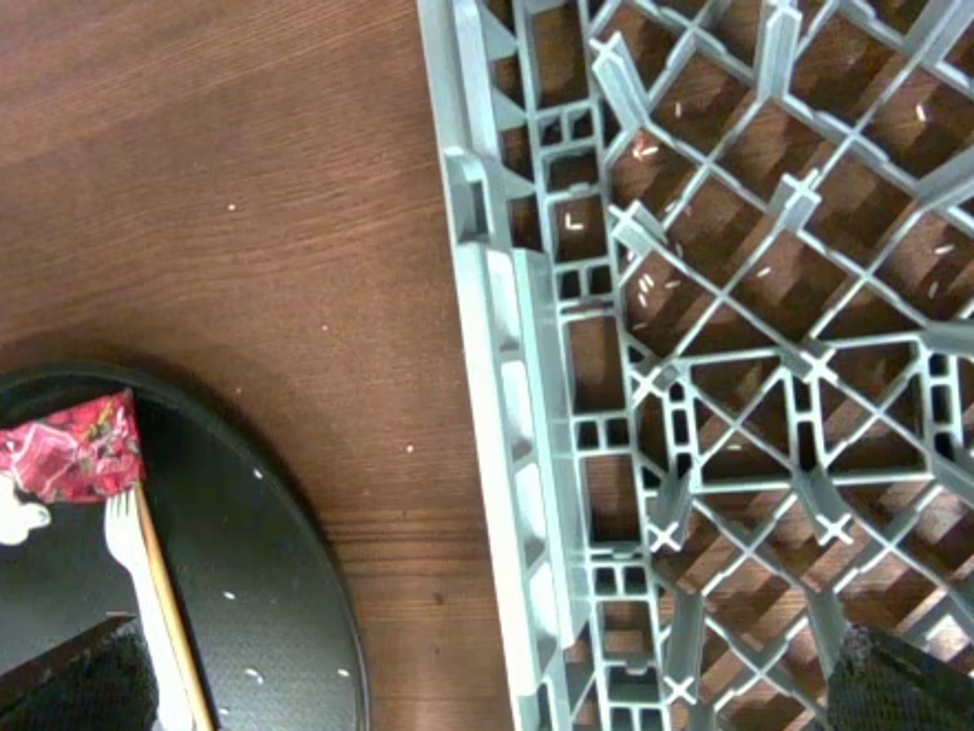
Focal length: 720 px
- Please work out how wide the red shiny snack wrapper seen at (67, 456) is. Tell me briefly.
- In reality, the red shiny snack wrapper seen at (67, 456) is 5 cm wide.
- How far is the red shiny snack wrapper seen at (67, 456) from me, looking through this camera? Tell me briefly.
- From the lens, the red shiny snack wrapper seen at (67, 456) is about 41 cm away.
